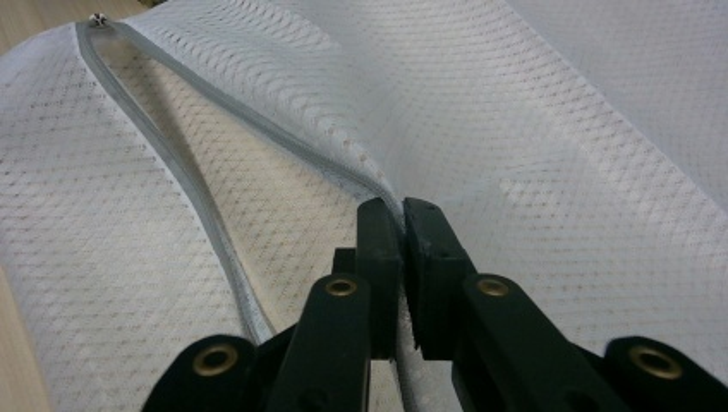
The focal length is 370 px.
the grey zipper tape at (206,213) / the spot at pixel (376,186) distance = 10 cm.
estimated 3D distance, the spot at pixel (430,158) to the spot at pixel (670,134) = 14 cm.
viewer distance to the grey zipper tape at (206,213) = 18 cm.
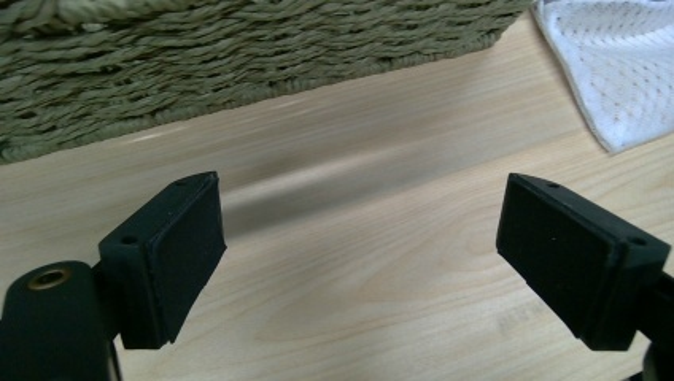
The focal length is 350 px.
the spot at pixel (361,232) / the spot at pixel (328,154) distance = 4 cm.
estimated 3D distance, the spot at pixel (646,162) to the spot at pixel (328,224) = 17 cm.
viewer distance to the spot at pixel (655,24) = 19 cm.
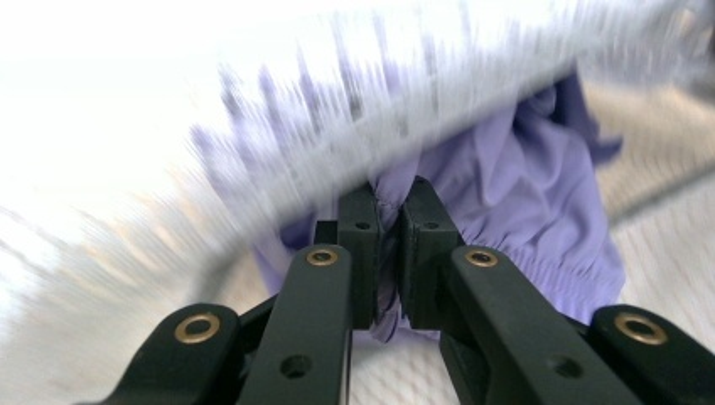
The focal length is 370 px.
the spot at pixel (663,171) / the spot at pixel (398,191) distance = 21 cm.
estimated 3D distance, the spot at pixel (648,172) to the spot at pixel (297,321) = 25 cm.
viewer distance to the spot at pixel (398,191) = 10 cm.
